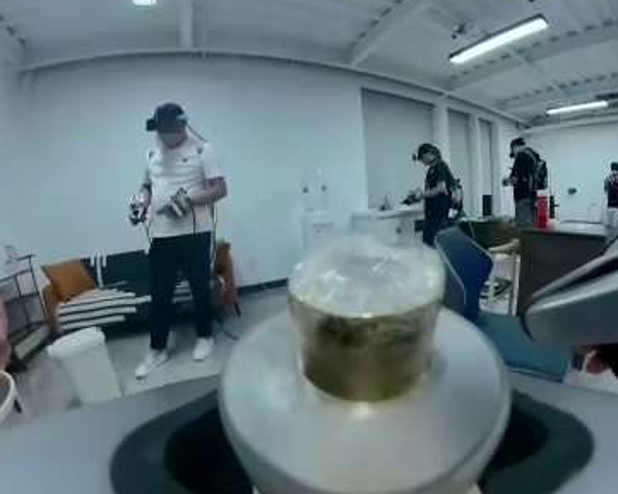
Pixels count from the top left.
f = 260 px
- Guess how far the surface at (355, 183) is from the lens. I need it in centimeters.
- 326.8 cm.
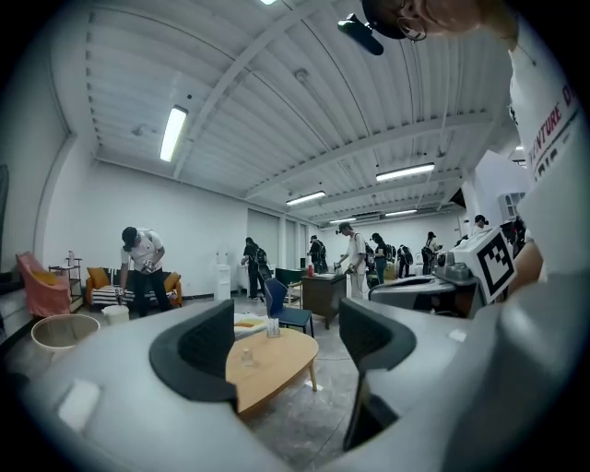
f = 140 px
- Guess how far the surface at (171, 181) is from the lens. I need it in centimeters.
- 245.7 cm.
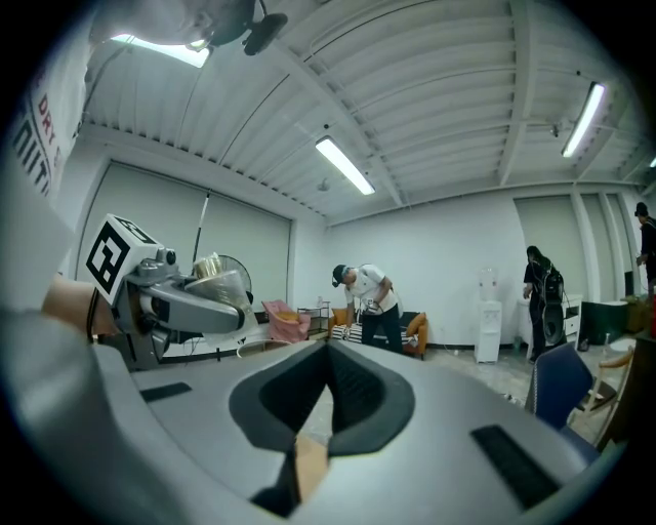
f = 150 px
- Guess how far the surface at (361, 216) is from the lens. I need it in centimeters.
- 325.3 cm.
